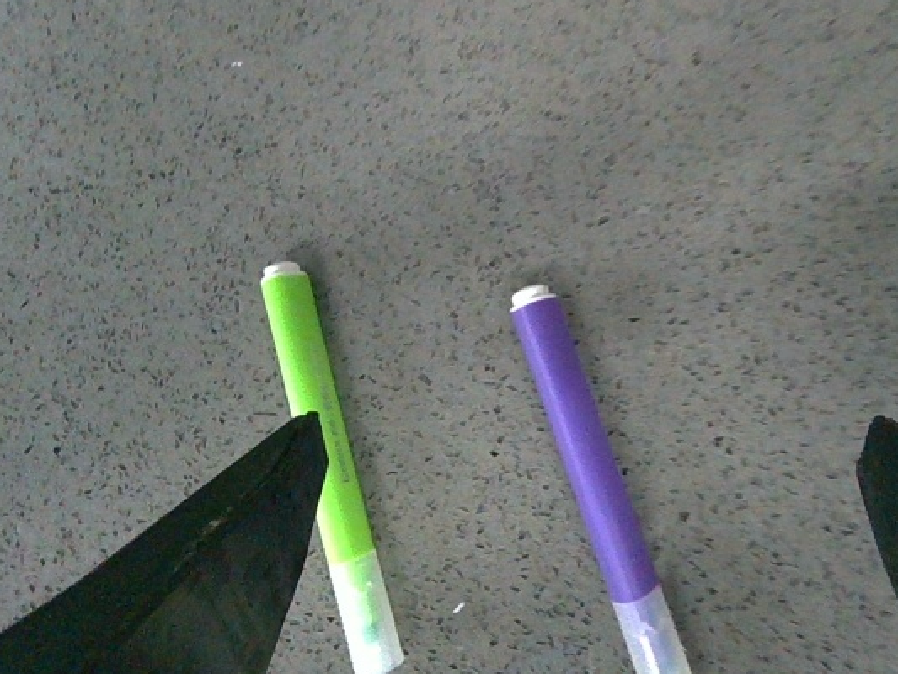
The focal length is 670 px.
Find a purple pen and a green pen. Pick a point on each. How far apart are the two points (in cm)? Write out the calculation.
Purple pen: pixel (654, 646), depth ~ 19.1 cm
Green pen: pixel (374, 644), depth ~ 20.2 cm
Difference in the image plane ~ 8.2 cm
Depth difference = 20.2 - 19.1 = 1.1 cm
Total distance = sqrt(difference in the image plane**2 + depth difference**2) = sqrt(8.2**2 + 1.1**2) = 8.3 cm
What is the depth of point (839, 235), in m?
0.211
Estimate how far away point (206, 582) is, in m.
0.069
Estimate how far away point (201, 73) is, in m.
0.247
